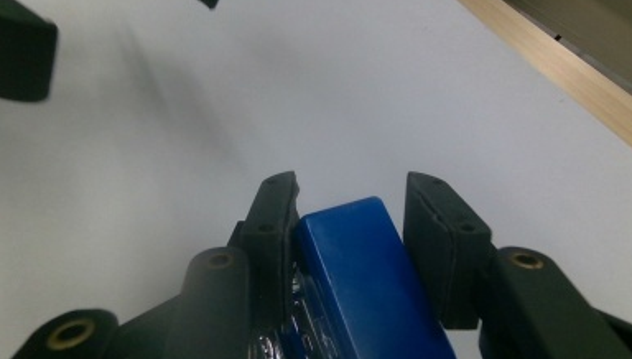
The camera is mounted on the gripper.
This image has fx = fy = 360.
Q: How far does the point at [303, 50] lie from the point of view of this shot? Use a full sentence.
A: As far as I can tell, the point at [303, 50] is 9.6 in from the camera.
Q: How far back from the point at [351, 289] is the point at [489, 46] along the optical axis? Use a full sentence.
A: Behind the point at [351, 289], at a greater camera distance, sits the point at [489, 46], by 7.9 in.
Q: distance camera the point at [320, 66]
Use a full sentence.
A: The distance between the lens and the point at [320, 66] is 9.3 in.
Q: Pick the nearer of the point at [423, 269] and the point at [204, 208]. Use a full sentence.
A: Between the point at [423, 269] and the point at [204, 208], the one that comes first in depth is the point at [423, 269].
